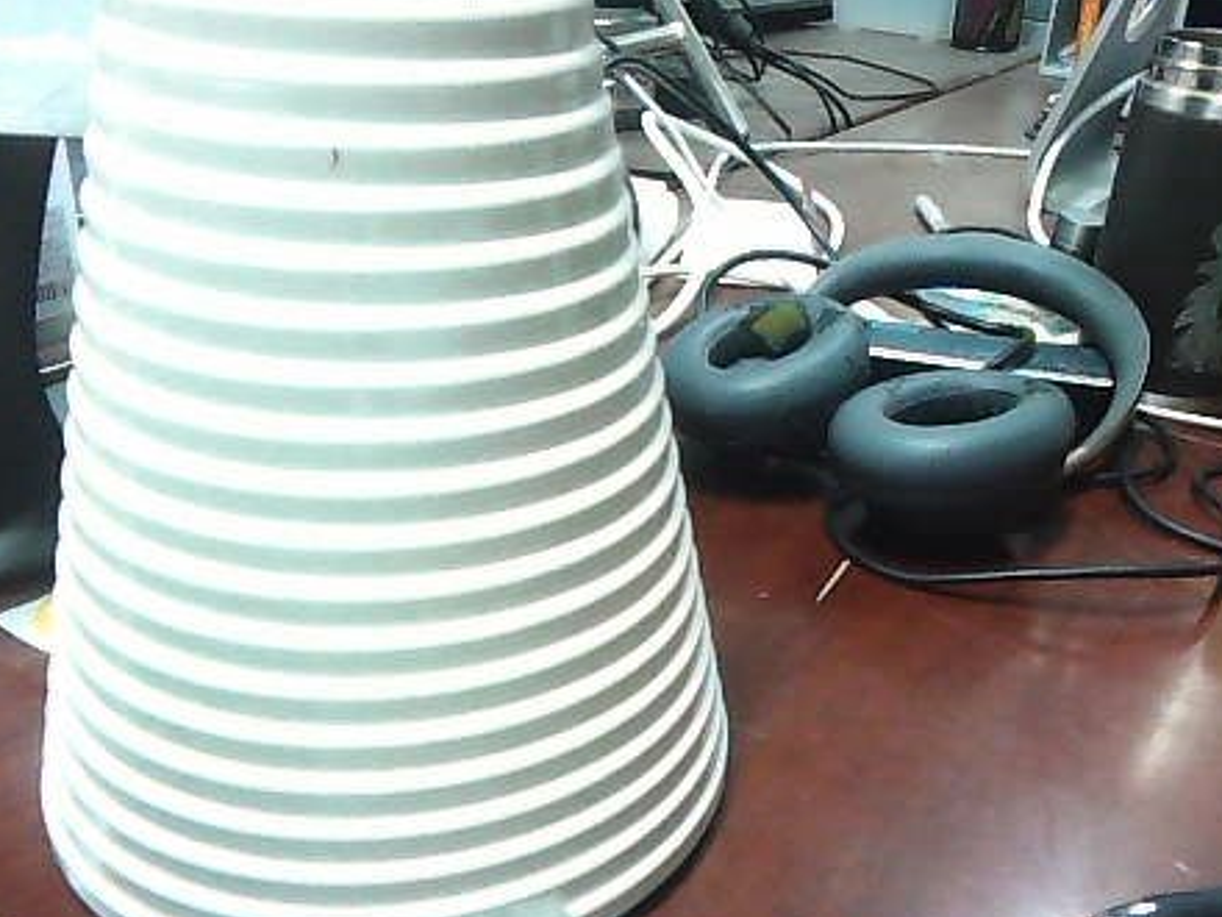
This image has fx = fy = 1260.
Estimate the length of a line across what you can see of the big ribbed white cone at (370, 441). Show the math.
True size ~ 12.6 cm
Edge pixels: (65, 441), (673, 441)
Size in the image = 673 - 65 = 608 px
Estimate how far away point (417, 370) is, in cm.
23.1
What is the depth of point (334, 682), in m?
0.247
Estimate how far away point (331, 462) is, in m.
0.233
